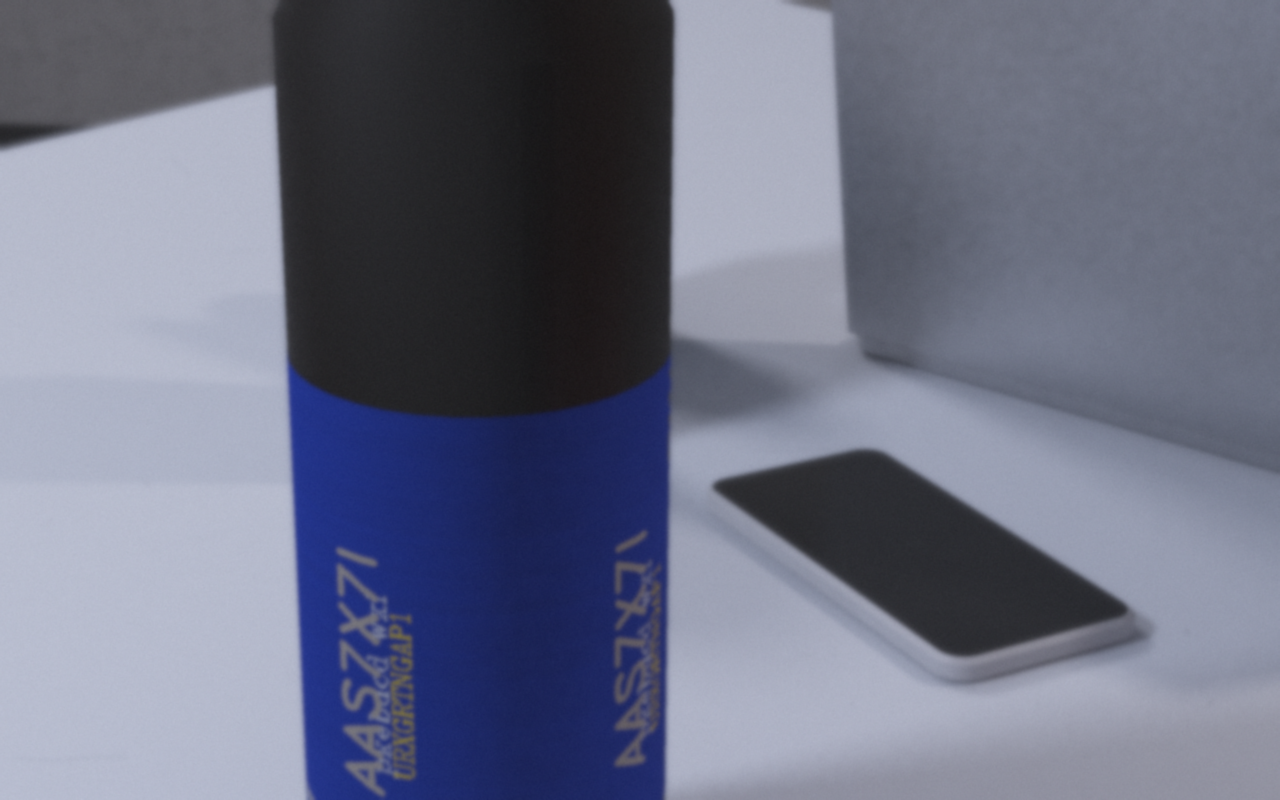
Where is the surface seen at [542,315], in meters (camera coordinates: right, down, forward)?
(-0.021, -0.018, 0.569)

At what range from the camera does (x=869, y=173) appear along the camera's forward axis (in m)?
1.000

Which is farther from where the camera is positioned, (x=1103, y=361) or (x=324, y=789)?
(x=1103, y=361)

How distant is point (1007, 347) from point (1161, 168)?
0.349ft

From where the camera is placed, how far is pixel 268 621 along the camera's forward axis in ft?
2.713

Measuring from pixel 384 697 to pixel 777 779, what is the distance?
169 millimetres

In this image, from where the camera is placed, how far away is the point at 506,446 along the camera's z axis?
1.897 feet

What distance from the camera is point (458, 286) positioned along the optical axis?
1.850 ft

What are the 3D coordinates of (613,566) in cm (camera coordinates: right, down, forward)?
(-0.6, 3.7, 60.2)

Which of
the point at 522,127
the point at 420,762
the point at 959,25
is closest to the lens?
the point at 522,127

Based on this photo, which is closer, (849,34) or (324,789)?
(324,789)

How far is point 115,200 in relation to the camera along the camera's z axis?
47.78 inches

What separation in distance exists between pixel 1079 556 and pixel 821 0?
3524 millimetres

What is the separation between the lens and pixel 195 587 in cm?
84.8

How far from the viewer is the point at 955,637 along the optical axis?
0.802 meters

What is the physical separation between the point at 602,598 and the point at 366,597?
0.053m

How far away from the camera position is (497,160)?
554 mm

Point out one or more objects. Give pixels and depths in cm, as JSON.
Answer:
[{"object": "phone", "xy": [920, 564], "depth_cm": 84.9}]
